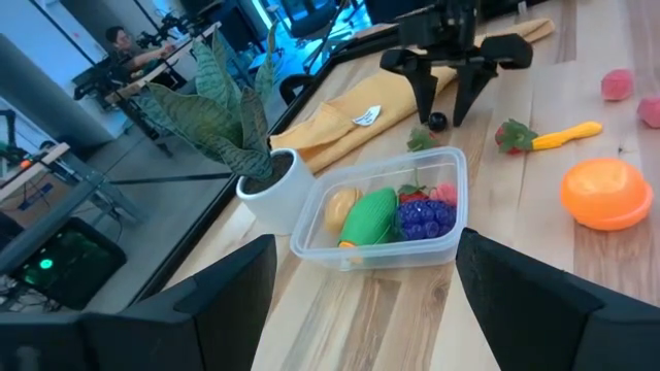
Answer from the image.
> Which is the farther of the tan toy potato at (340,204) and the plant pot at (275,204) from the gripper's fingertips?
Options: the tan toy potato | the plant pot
the plant pot
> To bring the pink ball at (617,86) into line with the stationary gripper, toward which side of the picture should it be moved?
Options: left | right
left
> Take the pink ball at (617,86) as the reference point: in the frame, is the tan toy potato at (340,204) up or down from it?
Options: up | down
down
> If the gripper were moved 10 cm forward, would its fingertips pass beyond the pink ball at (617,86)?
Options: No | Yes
No
